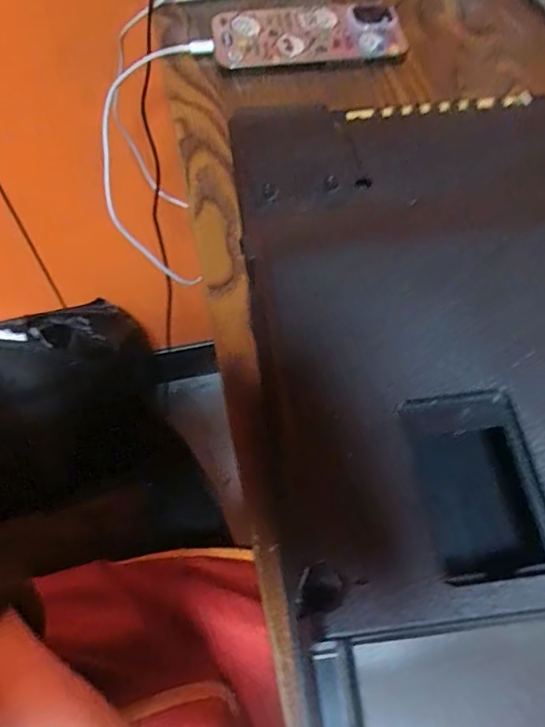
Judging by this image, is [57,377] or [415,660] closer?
[415,660]

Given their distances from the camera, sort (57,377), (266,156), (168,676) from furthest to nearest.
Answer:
(57,377), (168,676), (266,156)

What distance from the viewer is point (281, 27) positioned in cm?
40.6

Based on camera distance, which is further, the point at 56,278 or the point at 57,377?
the point at 56,278

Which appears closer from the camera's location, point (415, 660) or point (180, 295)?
point (415, 660)

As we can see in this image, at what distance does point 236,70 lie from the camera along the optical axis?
39.2cm

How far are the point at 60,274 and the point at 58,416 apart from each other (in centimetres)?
63.1

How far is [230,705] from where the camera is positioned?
0.348 metres

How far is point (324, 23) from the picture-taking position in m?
0.405

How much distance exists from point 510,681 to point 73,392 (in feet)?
1.495

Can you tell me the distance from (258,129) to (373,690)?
0.294 metres

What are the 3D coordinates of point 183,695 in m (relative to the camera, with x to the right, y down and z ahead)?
(-0.055, 0.207, 0.351)

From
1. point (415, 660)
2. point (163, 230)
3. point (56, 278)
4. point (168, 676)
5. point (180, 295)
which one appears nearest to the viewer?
point (415, 660)

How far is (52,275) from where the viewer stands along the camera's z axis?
1086mm

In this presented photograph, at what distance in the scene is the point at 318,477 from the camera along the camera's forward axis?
0.732ft

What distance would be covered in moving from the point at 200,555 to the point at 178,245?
41.3 cm

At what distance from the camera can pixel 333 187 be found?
0.931ft

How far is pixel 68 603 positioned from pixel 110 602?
0.027 metres

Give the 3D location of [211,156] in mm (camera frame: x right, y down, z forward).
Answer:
(-40, -136, 365)

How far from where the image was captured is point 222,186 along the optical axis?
1.147 feet

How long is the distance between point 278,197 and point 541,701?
0.769 ft

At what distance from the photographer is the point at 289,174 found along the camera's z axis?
0.970 feet

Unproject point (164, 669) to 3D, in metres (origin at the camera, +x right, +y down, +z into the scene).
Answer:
(-0.068, 0.195, 0.358)
